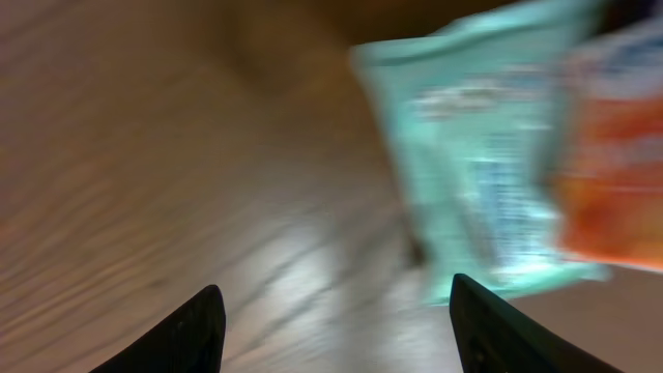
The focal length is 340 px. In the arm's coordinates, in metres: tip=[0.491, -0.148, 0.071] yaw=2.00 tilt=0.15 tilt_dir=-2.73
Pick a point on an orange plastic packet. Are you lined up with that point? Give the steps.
Orange plastic packet: pixel (608, 187)
Where the gripper would land: (328, 210)
Gap right in the image ~ 0.107 m
Gap up in the image ~ 0.025 m
Image right, in the arm's axes = (cos(yaw), sin(yaw)) = (cos(2.00), sin(2.00)) = (-0.416, 0.909)
Image up, in the arm's axes = (-sin(yaw), cos(yaw)) = (-0.909, -0.416)
Move = gap right * image right + gap up * image up = 0.107 * (-0.416, 0.909) + 0.025 * (-0.909, -0.416) = (-0.067, 0.087) m
Goal = tip + move = (0.491, -0.148) + (-0.067, 0.087) = (0.424, -0.061) m
Length of the move = sqrt((-0.067)**2 + 0.087**2) = 0.110 m
Lined up (within 0.02 m)? 0.110 >= 0.02, so no
